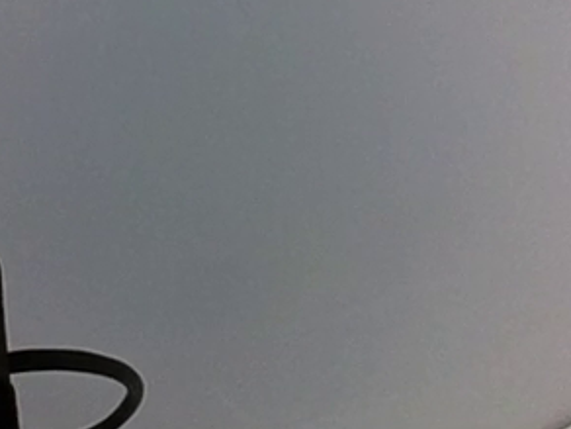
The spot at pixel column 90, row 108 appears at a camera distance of 15 inches.
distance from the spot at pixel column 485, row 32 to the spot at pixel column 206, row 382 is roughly 13 inches
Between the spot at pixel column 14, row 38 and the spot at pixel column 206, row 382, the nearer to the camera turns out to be the spot at pixel column 14, row 38.
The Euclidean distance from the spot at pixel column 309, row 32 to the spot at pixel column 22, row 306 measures 10 inches.
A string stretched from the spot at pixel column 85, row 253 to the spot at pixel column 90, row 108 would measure 4 inches.
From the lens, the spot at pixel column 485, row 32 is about 19 inches away.
